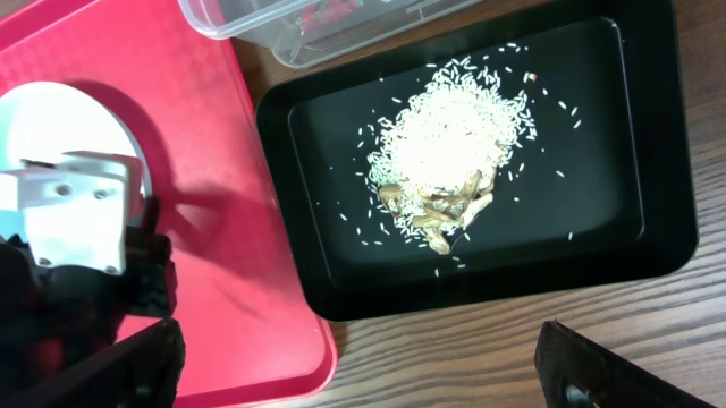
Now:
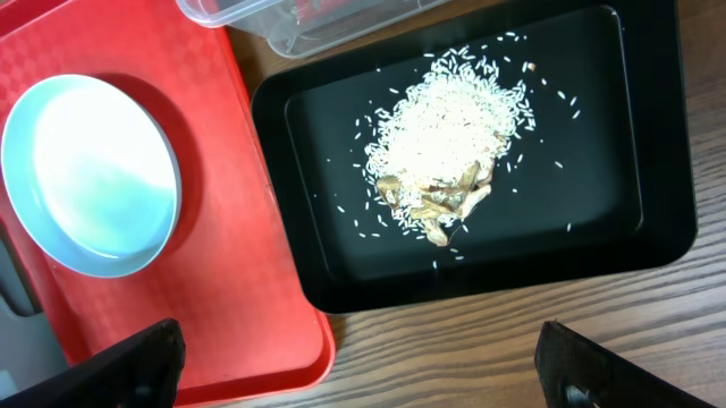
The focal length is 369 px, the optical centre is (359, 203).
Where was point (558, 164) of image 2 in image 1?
[560, 174]
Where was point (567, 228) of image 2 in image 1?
[569, 237]
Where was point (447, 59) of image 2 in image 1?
[449, 69]
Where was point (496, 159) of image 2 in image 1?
[497, 168]
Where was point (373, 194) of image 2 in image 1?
[376, 202]
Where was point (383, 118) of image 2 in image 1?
[386, 127]
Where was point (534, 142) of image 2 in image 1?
[536, 151]
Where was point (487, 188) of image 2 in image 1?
[488, 197]
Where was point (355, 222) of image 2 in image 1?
[358, 230]
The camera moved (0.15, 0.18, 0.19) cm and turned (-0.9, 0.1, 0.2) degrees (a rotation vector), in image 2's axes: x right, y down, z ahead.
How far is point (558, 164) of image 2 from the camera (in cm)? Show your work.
Match in image 1: (560, 174)
Lens distortion: small
With the camera's turn undone = (560, 174) rotated by (0.9, -0.1, -0.2) degrees = (559, 167)
Shift in y = 167 - 164 = 3 px, too small to triangulate
Depth ~ 27.0 cm
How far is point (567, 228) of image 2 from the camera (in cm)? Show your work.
Match in image 1: (569, 237)
Lens distortion: small
With the camera's turn undone = (569, 237) rotated by (0.9, -0.1, -0.2) degrees = (568, 230)
Shift in y = 230 - 228 = 2 px, too small to triangulate
Depth ~ 27.9 cm
